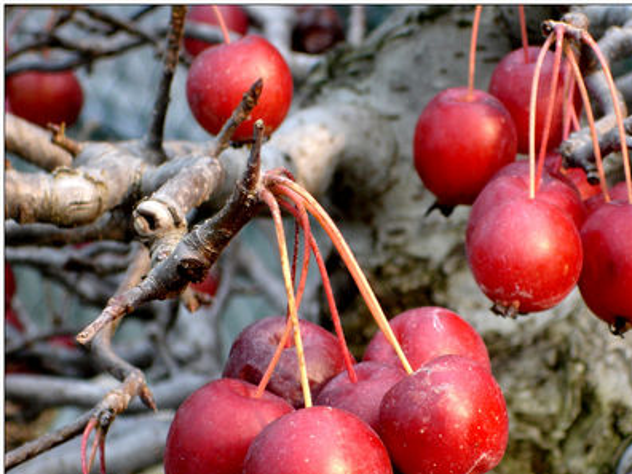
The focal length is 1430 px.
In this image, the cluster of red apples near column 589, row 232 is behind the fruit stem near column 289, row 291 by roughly 3.6 cm.
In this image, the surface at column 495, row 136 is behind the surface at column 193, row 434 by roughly 5.8 cm.
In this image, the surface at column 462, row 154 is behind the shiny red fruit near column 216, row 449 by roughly 5.9 cm.
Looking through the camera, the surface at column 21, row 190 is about 25.1 cm away.
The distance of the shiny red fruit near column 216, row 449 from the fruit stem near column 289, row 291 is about 2.6 cm.
